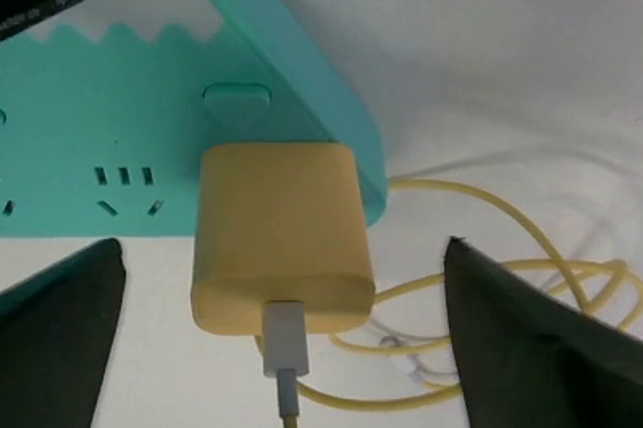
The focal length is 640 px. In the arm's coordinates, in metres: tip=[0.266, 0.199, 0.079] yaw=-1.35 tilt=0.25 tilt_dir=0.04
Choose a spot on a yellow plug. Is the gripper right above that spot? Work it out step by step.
Yellow plug: at (281, 220)
Going straight down, the gripper lands at: (281, 254)
Offset right in the picture ≈ 0.000 m
Offset up in the picture ≈ 0.007 m
Picture right, in the arm's axes = (cos(yaw), sin(yaw)) = (cos(-1.35), sin(-1.35)) = (0.219, -0.976)
Picture up, in the arm's axes = (-sin(yaw), cos(yaw)) = (0.976, 0.219)
Move = offset right * picture right + offset up * picture up = 0.000 * (0.219, -0.976) + 0.007 * (0.976, 0.219) = (0.007, 0.002) m
New position = tip + move = (0.266, 0.199) + (0.007, 0.002) = (0.273, 0.201) m
Distance to move = sqrt(0.007^2 + 0.002^2) = 0.007 m
Lined up (within 0.02 m)? 0.007 < 0.02, so yes
